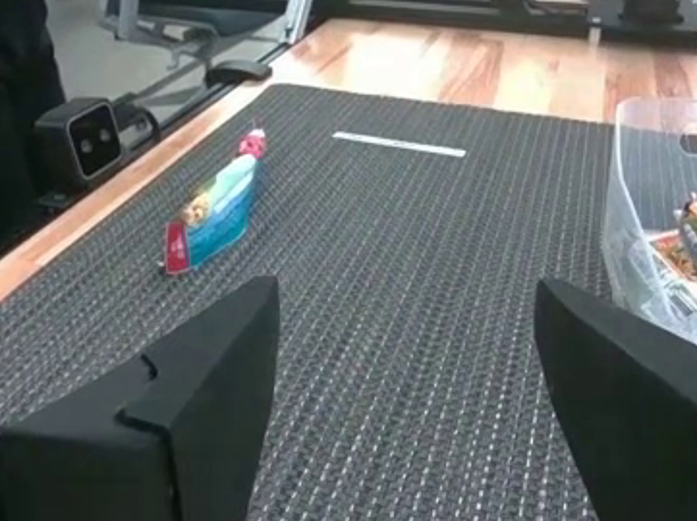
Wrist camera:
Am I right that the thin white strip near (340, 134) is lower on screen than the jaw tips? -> no
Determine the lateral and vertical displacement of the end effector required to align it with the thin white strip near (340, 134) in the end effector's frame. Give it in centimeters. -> left 2.0, down 7.4
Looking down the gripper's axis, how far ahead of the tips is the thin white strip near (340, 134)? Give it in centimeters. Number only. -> 38.1
